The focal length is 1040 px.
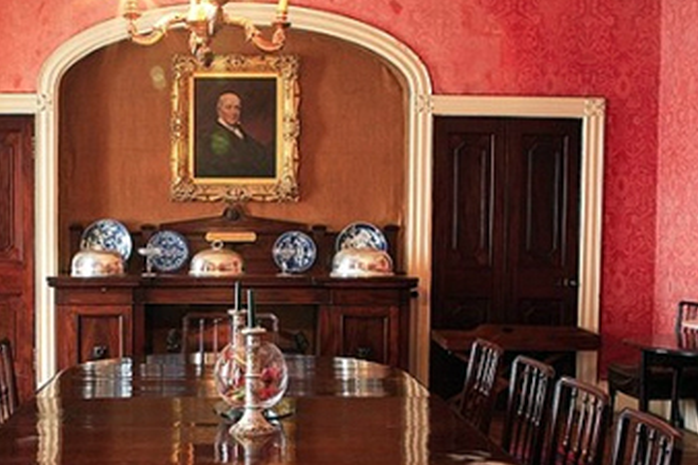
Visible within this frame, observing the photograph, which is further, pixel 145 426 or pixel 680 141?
pixel 680 141

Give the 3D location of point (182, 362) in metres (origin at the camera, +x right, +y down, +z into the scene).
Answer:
(-0.71, 0.56, 4.40)

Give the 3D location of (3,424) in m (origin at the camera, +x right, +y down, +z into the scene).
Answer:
(-1.02, 0.56, 2.95)

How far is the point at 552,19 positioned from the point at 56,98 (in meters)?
3.56

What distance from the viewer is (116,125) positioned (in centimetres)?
773

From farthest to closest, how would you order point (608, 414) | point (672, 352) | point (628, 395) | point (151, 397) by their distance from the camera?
1. point (628, 395)
2. point (672, 352)
3. point (151, 397)
4. point (608, 414)

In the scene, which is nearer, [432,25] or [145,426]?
[145,426]

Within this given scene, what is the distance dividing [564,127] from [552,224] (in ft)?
2.29

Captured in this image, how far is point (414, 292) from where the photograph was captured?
727 centimetres

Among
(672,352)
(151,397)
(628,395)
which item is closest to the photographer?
(151,397)

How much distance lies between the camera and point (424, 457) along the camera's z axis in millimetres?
2662

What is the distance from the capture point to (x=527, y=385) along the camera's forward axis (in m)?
3.56

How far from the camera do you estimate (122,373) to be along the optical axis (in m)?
4.11

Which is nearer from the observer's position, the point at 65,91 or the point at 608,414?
the point at 608,414

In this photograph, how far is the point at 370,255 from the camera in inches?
284

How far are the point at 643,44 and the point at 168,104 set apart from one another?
11.3 ft

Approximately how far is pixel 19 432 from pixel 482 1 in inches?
220

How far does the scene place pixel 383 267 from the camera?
7.17 metres

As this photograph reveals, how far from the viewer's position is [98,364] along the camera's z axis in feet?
14.4

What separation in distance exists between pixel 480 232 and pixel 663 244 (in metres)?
1.28

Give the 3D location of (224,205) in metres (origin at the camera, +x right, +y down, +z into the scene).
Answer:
(-0.93, -0.20, 7.73)

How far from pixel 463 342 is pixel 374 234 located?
1185 mm

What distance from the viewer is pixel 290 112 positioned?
25.4ft
